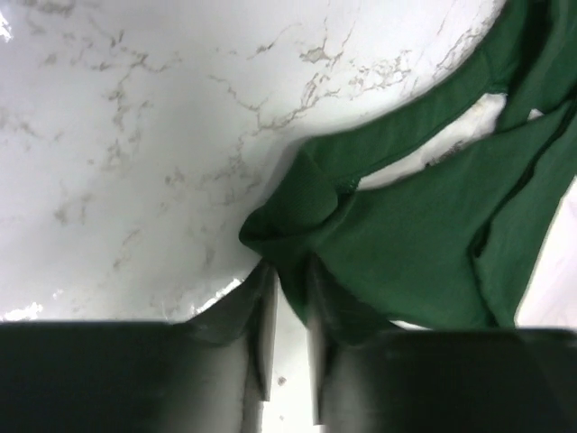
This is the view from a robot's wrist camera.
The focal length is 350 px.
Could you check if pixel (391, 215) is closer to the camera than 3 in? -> No
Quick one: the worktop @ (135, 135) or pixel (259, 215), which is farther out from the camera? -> Pixel (259, 215)
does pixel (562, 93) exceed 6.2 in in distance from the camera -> Yes
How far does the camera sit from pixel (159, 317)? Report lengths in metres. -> Approximately 0.134 m
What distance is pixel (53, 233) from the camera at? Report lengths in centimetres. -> Approximately 10.5 cm
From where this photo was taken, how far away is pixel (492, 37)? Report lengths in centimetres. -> Approximately 18.3 cm
